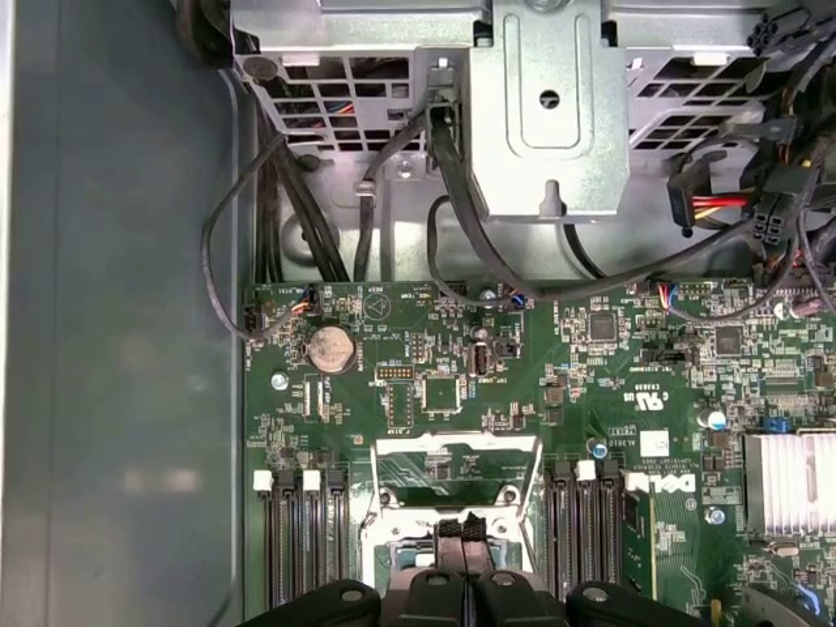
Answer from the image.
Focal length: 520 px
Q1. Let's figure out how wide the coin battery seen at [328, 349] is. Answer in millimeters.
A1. 20 mm wide.

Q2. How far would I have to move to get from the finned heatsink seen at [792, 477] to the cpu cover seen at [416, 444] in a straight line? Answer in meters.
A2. 0.163 m or so.

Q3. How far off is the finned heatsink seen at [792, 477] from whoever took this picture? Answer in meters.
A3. 0.221 m from the camera.

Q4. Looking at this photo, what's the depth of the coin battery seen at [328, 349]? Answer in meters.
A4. Estimated at 0.227 m.

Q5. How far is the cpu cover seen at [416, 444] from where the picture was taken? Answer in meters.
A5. 0.231 m or so.

